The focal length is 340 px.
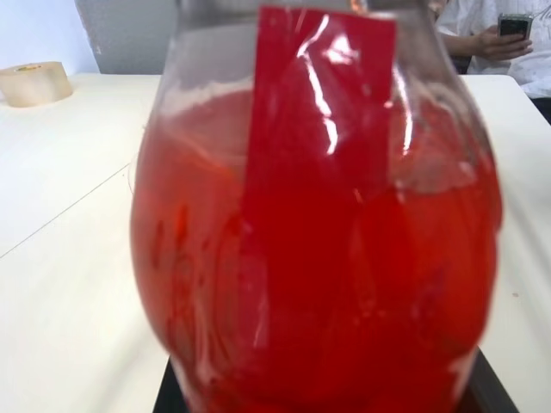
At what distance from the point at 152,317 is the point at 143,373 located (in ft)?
0.093

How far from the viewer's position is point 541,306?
0.178 m

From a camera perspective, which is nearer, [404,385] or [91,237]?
[404,385]

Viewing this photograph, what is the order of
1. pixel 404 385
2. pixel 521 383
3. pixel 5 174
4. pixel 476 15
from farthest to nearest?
1. pixel 476 15
2. pixel 5 174
3. pixel 521 383
4. pixel 404 385

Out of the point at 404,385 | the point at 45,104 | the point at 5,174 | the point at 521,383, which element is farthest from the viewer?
the point at 45,104

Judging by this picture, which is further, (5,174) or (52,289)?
(5,174)

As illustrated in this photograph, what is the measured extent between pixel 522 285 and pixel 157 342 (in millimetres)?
202

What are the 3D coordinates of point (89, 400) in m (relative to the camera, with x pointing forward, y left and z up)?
(0.147, 0.082, -0.085)

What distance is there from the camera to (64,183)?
12.18 inches

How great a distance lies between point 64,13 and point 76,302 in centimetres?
70.1

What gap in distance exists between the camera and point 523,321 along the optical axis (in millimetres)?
171

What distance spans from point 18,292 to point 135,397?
113 millimetres

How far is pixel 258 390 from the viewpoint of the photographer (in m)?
0.067

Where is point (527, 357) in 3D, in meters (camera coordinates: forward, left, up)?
(0.156, -0.118, -0.070)

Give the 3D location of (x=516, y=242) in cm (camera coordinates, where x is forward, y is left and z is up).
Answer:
(21.7, -15.6, -2.2)

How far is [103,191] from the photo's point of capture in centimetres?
29.4

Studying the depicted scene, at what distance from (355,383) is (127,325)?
146mm

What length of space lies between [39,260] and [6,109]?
0.437 meters

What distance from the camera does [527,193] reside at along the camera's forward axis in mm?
261

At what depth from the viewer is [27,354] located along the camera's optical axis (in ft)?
0.547

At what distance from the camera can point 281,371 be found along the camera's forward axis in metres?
0.073

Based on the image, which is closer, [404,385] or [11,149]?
[404,385]

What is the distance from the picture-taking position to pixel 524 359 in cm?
15.5
